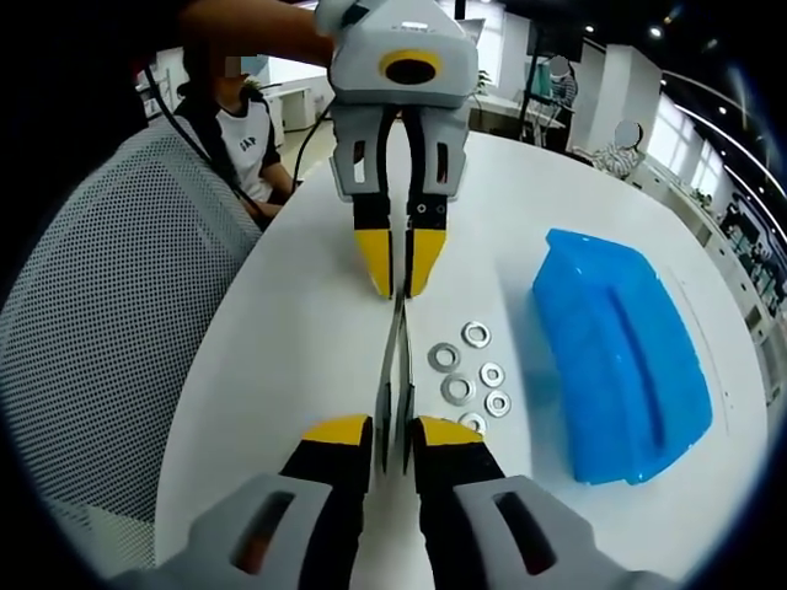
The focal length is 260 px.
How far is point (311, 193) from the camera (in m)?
0.28
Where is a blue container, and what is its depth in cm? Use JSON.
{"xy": [612, 380], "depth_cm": 8.8}
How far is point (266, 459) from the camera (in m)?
0.10
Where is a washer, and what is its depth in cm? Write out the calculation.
Pixel: (444, 347)
Edge pixels: (428, 358), (460, 358)
Size in the image = 460 - 428 = 32 px
Actual size ~ 1.9 cm
Distance from the camera = focal length * actual size / size in the image = 260 * 1.9 / 32 = 15.4 cm
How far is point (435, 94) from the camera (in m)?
0.10
